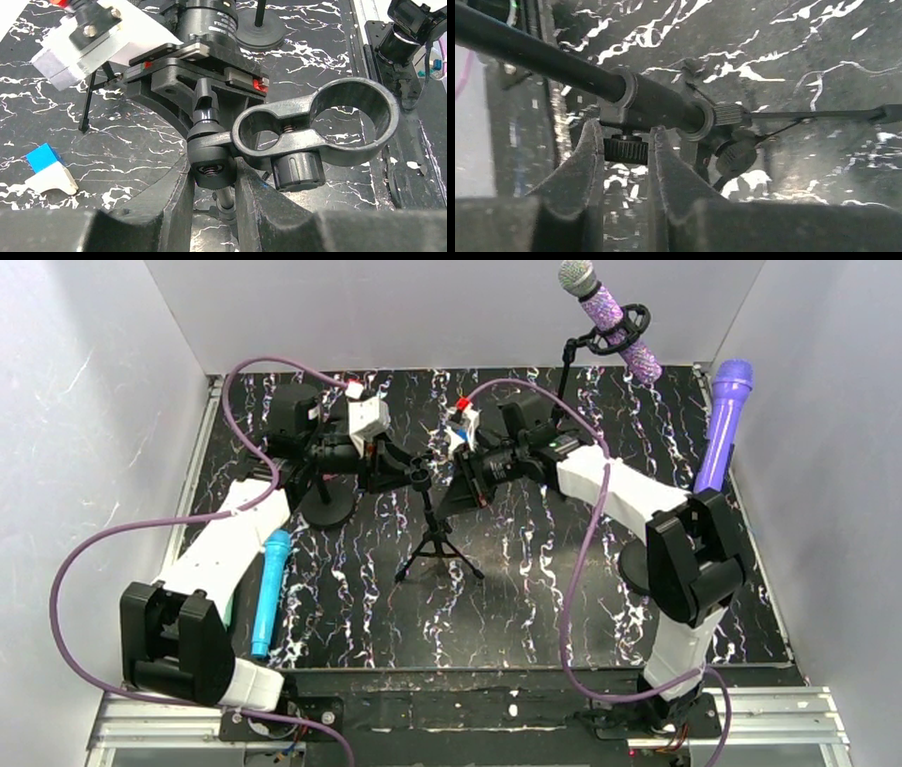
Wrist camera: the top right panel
Closer to the TCP: the small knurled knob at column 629, row 148 or the pole at column 521, row 48? Answer: The small knurled knob
